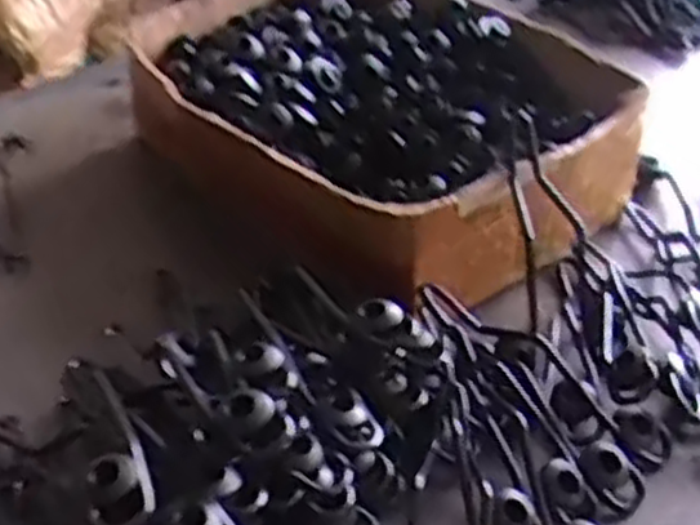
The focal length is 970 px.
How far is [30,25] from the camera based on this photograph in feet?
5.888

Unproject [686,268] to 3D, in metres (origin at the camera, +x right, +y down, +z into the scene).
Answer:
(0.286, 0.005, 0.827)

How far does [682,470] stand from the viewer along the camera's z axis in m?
0.698

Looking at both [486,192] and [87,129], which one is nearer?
[486,192]

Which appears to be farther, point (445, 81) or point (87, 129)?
point (87, 129)

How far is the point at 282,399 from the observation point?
0.594 metres

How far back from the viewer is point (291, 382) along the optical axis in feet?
1.952

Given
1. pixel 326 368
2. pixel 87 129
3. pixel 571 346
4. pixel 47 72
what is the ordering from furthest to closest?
pixel 47 72 > pixel 87 129 > pixel 571 346 > pixel 326 368

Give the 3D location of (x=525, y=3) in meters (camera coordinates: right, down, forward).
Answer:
(0.213, -0.315, 1.175)

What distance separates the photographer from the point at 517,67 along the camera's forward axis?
894 millimetres

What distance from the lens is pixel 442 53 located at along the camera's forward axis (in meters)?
0.920

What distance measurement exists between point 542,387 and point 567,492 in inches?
3.71

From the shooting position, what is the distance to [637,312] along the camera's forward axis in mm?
779

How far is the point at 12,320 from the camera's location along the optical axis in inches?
30.85

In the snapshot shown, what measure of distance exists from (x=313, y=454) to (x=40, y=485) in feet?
0.557

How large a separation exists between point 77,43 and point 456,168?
1358 millimetres

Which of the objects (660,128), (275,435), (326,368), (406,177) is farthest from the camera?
(660,128)

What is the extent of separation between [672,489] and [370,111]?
1.324 ft

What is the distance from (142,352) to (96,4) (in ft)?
4.647

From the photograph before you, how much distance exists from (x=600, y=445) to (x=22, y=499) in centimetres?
38.7

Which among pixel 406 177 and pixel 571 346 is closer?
pixel 571 346

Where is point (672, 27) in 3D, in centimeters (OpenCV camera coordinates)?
(39.7, -28.9, 119.3)

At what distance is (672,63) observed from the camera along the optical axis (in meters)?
1.179
